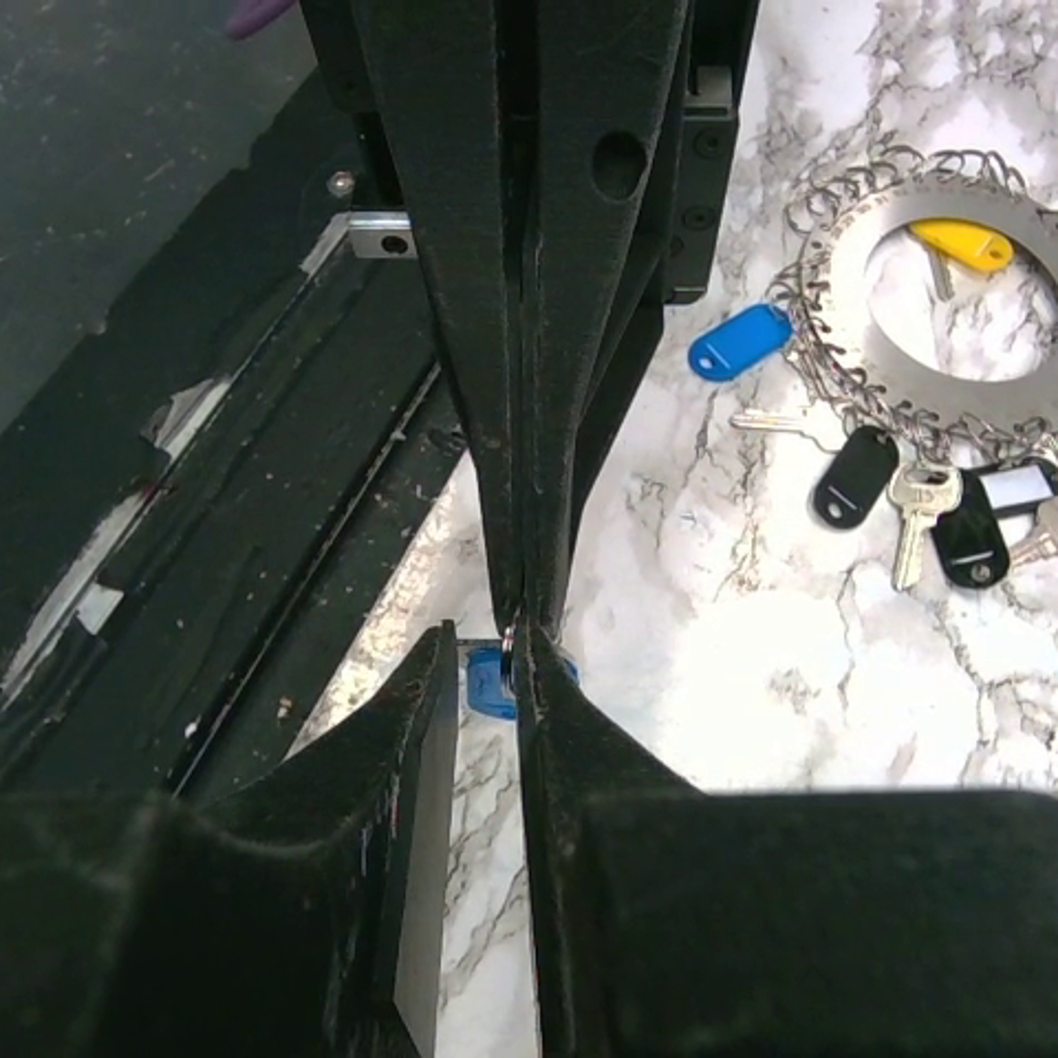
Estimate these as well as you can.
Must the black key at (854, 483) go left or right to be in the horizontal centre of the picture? Left
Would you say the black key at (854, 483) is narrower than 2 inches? Yes
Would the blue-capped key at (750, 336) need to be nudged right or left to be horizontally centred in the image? Left
